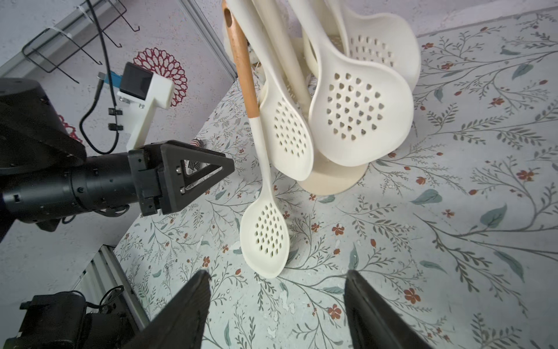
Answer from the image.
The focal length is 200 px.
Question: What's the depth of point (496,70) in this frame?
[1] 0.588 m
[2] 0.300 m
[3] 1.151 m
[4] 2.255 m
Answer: 2

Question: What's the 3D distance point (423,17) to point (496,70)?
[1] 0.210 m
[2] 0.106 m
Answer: 1

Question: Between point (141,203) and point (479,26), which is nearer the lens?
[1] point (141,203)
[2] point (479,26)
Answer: 1

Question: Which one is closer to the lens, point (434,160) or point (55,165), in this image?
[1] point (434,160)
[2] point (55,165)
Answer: 2

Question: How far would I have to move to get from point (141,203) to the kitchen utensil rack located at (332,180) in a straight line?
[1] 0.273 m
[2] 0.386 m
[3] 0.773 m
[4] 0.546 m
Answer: 1

